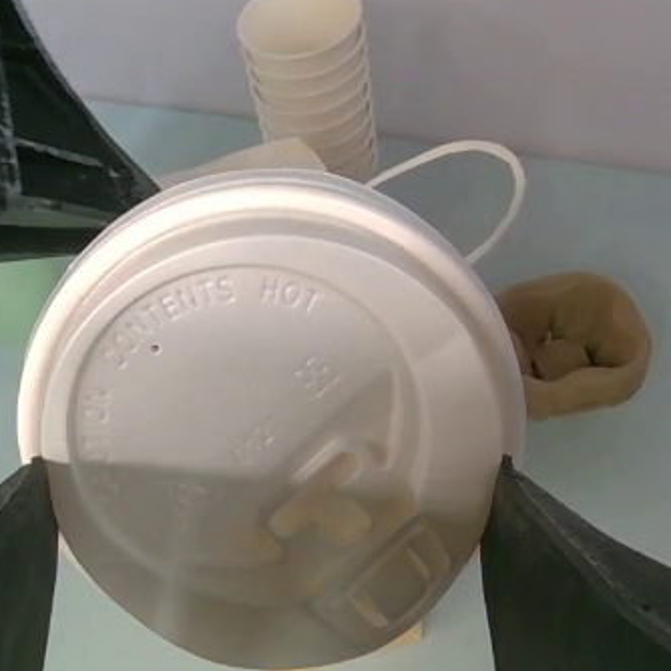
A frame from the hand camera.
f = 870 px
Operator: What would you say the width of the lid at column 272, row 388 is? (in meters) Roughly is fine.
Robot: 0.08 meters.
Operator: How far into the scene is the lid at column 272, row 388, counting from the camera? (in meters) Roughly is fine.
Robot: 0.14 meters.
